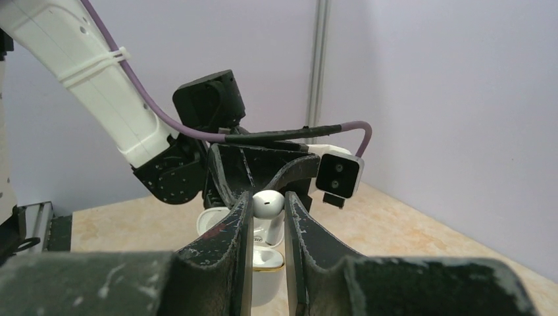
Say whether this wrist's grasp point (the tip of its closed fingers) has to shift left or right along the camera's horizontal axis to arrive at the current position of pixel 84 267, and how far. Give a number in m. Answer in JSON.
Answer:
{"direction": "left", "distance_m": 0.019}

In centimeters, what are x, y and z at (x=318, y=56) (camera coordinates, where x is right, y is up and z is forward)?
(12.0, 31.8, 87.7)

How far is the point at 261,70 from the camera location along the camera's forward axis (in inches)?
31.88

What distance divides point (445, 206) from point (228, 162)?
599 mm

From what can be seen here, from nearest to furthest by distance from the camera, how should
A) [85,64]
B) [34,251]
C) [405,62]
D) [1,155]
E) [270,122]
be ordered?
[85,64]
[1,155]
[34,251]
[405,62]
[270,122]

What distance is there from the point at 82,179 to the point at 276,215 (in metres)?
0.689

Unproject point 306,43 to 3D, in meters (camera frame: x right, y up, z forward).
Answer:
(0.082, 0.353, 0.859)

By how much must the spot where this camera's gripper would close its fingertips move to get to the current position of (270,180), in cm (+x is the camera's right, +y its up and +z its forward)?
(-0.3, 0.4, 7.2)

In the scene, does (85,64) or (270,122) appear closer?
(85,64)

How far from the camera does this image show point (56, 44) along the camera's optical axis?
0.253 m

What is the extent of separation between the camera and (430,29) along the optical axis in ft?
2.006

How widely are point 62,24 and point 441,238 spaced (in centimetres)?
69.7

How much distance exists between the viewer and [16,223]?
0.353 meters

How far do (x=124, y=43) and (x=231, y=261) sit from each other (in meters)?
0.694

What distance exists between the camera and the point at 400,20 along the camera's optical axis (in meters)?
0.665

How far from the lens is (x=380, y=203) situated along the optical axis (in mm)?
719

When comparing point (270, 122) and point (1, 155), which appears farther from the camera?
point (270, 122)

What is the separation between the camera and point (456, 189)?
24.24 inches

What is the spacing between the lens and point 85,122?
0.623 meters

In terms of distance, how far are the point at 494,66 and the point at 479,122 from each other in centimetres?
10.7

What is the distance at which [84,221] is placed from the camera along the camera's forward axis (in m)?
0.580

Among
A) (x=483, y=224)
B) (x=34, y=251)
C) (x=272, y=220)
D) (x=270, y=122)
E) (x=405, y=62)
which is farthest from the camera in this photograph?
(x=270, y=122)

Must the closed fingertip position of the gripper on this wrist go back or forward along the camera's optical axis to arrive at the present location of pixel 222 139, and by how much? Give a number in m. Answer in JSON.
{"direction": "forward", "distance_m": 0.090}

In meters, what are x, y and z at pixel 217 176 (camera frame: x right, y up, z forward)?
(-0.045, -0.012, 0.206)

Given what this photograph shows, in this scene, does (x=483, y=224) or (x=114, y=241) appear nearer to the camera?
(x=114, y=241)

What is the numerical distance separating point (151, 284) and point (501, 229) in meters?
0.702

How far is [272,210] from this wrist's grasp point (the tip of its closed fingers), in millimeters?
12
